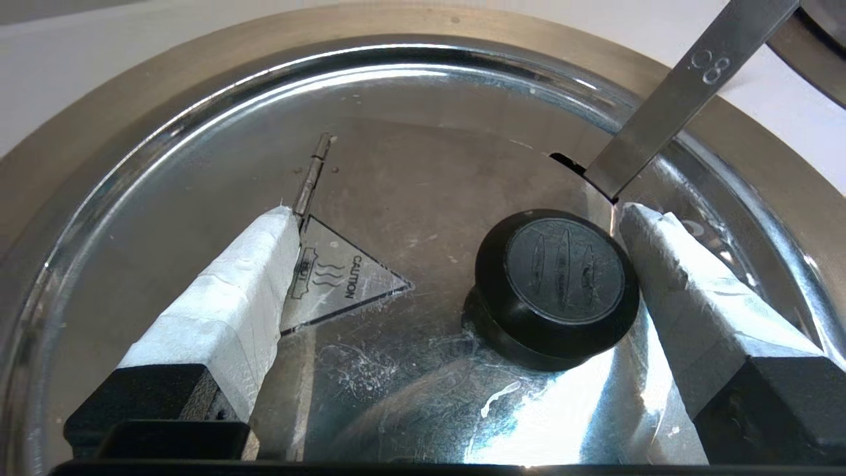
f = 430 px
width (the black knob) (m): 0.044
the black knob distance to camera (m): 0.113
